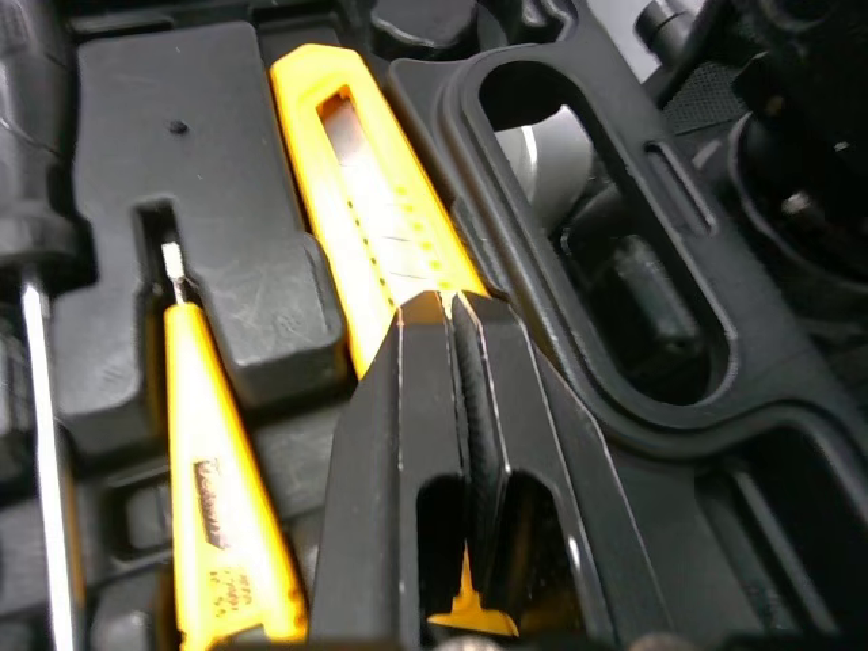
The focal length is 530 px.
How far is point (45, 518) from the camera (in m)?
0.083
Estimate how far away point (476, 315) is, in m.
0.084
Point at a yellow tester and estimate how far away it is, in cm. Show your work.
Pixel: (381, 224)
Edges: (311, 221), (420, 167)
Size in pixels = √((420 - 311)² + (221 - 167)²) = 122 px
True size ≈ 2.8 cm
Depth = focal length · true size / size in pixels = 530 · 2.8 / 122 = 12.2 cm
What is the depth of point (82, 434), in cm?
8.9
